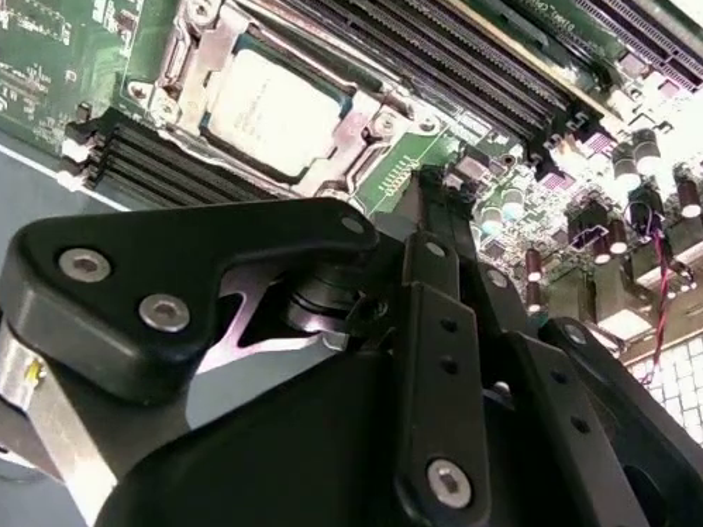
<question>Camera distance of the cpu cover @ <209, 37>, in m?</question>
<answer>0.180 metres</answer>
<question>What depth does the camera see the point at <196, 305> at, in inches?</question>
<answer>3.1 inches</answer>
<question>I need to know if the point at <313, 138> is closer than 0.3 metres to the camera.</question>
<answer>Yes</answer>
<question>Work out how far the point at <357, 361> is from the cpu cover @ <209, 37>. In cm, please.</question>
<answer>13.7 centimetres</answer>
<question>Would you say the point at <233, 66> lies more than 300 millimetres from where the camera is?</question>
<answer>No</answer>
